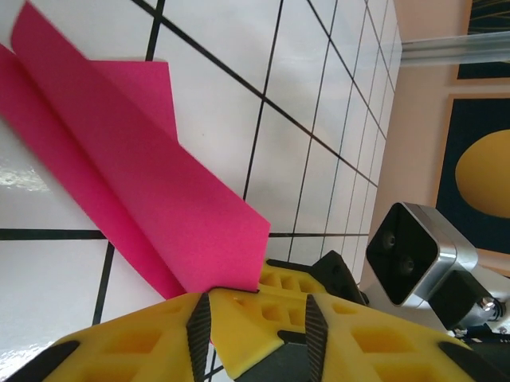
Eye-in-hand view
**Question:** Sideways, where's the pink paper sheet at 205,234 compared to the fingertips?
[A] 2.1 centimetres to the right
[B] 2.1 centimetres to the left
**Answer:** [B] 2.1 centimetres to the left

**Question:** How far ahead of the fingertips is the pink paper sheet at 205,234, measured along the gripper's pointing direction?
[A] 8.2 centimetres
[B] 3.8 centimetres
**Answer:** [B] 3.8 centimetres

